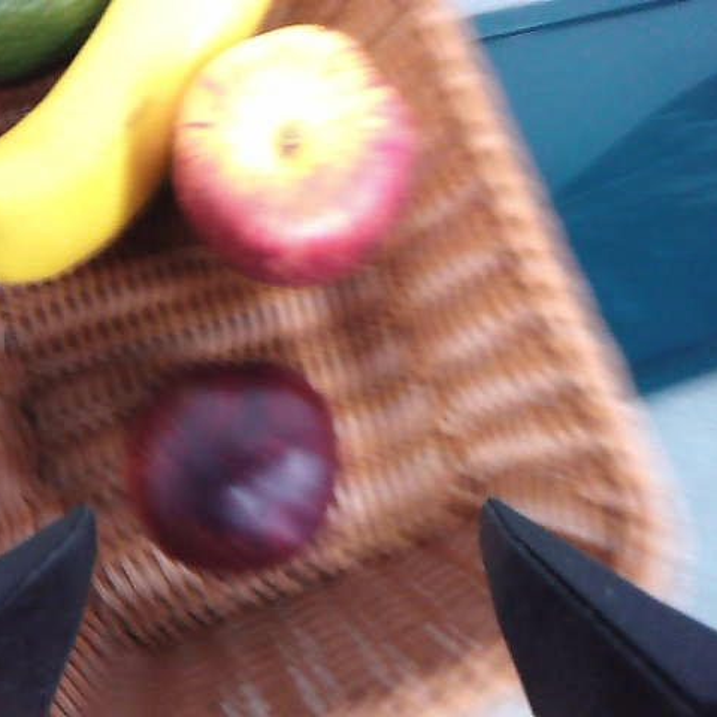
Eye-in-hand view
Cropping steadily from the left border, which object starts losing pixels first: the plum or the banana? the banana
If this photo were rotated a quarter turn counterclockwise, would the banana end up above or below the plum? below
